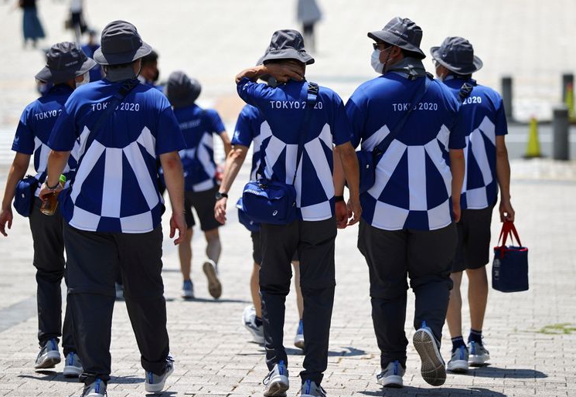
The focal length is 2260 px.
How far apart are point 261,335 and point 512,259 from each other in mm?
2218

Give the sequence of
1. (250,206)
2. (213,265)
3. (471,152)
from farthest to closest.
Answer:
(213,265), (471,152), (250,206)

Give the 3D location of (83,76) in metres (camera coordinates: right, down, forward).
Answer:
(-1.16, -0.69, 12.78)

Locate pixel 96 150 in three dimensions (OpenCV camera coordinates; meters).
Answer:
(-0.92, -0.23, 10.85)

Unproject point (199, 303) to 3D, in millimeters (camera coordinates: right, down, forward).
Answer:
(-697, 821, 17700)

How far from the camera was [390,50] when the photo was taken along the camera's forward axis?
11.6m

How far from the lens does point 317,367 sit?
11.1m

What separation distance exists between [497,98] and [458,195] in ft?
4.95

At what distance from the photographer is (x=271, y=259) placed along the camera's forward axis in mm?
11273

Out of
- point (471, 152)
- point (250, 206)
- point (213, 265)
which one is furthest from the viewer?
point (213, 265)

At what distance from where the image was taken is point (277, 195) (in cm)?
1089

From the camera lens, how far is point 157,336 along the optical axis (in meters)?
11.4

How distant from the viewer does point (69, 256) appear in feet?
36.3

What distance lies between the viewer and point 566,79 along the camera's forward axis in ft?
143

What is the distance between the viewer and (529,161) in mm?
34389

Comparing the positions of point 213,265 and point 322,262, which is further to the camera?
point 213,265

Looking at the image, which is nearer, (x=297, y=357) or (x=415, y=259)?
(x=415, y=259)

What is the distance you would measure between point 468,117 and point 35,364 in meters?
2.91

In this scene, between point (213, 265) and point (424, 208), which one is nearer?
point (424, 208)

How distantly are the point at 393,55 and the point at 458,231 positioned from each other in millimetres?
1941

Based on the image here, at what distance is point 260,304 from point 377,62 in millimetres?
3434

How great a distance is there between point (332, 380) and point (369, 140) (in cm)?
150

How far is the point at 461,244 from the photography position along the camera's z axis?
43.8 feet
